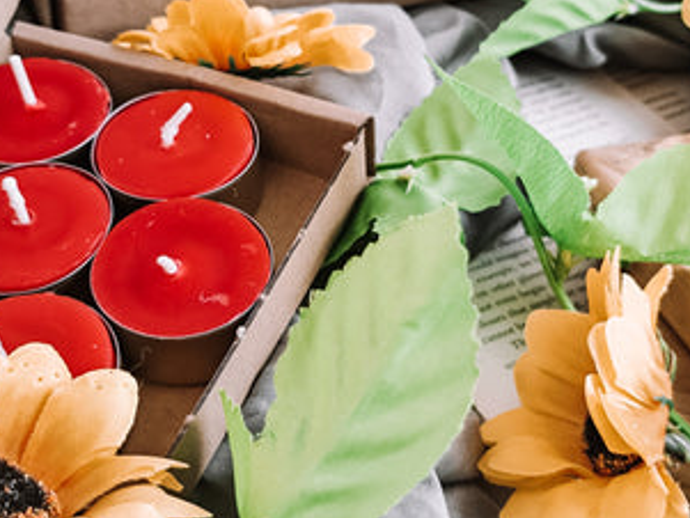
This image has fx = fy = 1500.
How long is the red wax candle at <175, 145>, measured along its longest visible side?
[A] 65 millimetres
[B] 15 millimetres
[C] 40 millimetres
[D] 25 millimetres

C

